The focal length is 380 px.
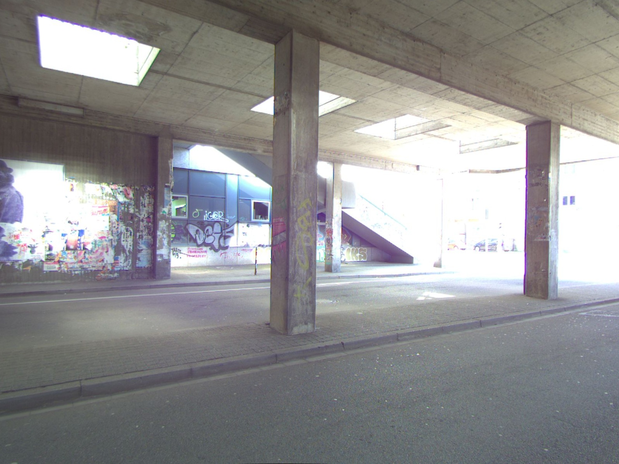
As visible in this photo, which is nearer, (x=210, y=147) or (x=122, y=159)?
(x=122, y=159)

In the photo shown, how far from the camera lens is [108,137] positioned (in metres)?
11.3

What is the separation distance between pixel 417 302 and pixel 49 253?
997 centimetres

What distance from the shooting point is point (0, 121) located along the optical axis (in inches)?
386

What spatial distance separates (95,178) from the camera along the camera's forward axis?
36.5 ft

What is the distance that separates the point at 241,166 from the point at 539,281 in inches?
496

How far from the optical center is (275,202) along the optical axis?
5.43 meters

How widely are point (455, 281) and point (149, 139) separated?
10.9 metres

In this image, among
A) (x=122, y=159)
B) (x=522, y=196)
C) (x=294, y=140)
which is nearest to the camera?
(x=294, y=140)

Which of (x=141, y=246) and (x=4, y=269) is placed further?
(x=141, y=246)

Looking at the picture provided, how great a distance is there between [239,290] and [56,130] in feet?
22.6

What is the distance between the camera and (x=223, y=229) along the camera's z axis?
56.0 feet

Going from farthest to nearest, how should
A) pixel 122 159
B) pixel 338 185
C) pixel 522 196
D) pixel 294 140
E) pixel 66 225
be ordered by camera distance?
1. pixel 338 185
2. pixel 122 159
3. pixel 66 225
4. pixel 522 196
5. pixel 294 140

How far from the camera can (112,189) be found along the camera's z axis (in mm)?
11394

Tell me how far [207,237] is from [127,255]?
519cm

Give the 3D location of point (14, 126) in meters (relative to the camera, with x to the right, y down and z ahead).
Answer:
(-8.07, -2.77, 9.99)

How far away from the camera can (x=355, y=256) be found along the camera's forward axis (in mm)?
21602

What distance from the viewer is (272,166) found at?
545 centimetres

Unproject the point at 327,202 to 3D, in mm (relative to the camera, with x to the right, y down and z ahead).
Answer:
(755, -1198, 16156)

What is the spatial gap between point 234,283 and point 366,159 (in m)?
8.74

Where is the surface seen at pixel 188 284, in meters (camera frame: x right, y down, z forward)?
(-3.59, 1.49, 11.08)

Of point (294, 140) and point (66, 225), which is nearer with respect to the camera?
point (294, 140)

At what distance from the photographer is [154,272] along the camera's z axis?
11.9 m
